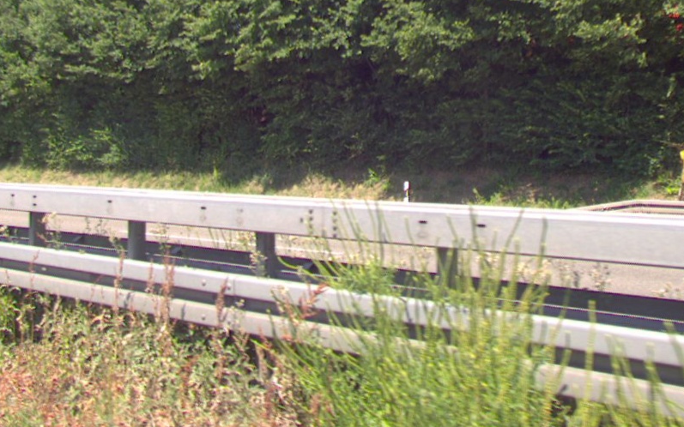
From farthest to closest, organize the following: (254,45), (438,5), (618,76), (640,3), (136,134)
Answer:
1. (136,134)
2. (254,45)
3. (438,5)
4. (618,76)
5. (640,3)

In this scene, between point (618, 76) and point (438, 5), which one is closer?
point (618, 76)

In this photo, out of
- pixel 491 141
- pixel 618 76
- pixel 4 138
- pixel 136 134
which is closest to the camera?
pixel 618 76

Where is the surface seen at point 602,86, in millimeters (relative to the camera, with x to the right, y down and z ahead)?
(8036, -3843, 26364)

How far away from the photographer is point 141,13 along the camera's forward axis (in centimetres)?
3608

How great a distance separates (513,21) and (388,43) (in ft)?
14.0

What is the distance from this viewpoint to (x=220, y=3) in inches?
1482

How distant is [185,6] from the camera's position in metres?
35.2

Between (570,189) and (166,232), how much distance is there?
22.7m

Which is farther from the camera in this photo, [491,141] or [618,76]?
[491,141]

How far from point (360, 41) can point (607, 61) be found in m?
8.89

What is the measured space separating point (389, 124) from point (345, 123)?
274cm

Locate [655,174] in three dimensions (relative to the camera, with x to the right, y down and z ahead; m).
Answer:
(9.46, -1.16, 26.06)

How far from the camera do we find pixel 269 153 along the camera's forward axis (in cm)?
3579

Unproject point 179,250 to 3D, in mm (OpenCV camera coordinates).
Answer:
(-2614, 575, 13872)

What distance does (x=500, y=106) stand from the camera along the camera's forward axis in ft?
95.0

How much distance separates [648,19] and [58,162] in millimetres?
33252

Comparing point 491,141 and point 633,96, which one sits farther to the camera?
point 491,141

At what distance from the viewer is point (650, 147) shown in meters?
26.0

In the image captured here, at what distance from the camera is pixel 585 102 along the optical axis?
26.4 meters

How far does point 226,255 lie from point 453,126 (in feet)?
64.9

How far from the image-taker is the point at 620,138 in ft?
87.6

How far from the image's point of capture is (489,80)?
2830cm
